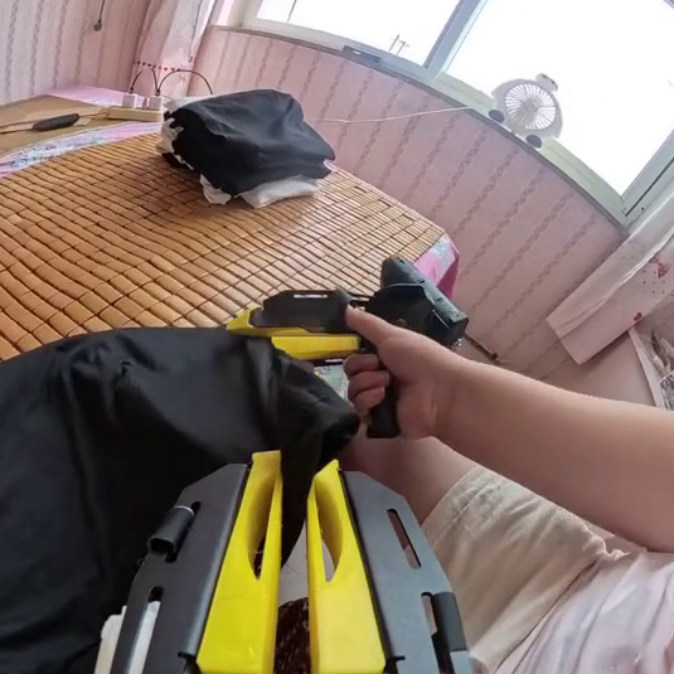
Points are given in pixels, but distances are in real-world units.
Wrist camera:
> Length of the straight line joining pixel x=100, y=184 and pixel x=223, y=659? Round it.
87 cm
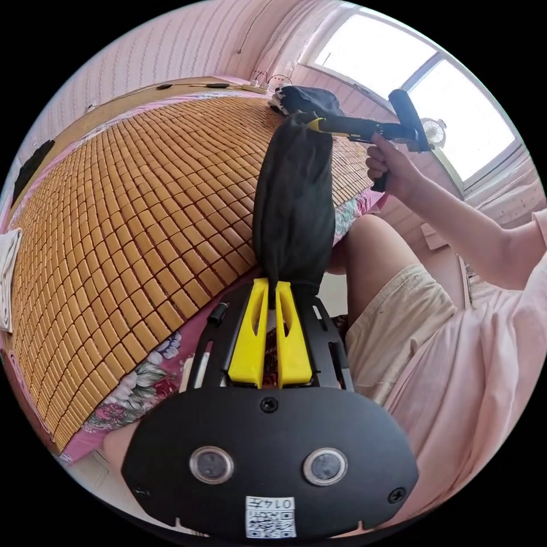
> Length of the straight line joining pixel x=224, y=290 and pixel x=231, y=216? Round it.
13 cm
